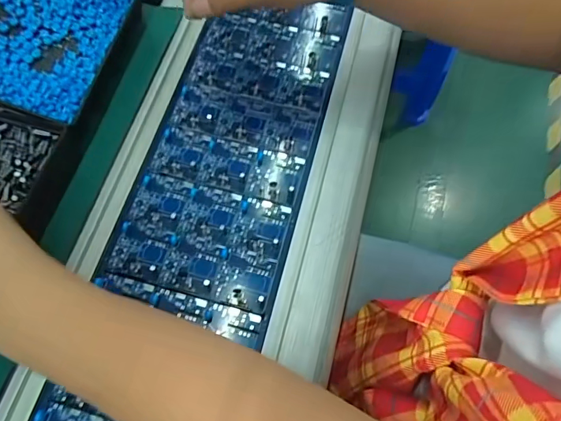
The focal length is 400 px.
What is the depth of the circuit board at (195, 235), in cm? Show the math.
Opposite edges: (122, 221), (277, 260)
True size ≈ 12.7 cm
Apparent size = √((277 − 122)² + (260 − 221)²) = 160 px
Depth = focal length × true size / apparent size = 400 × 12.7 / 160 = 31.8 cm
